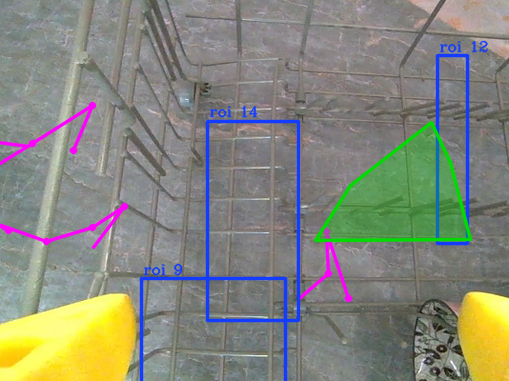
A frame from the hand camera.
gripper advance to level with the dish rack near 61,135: 0.062 m
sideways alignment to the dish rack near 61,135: 0.088 m left
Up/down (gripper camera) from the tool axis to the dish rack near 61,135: up
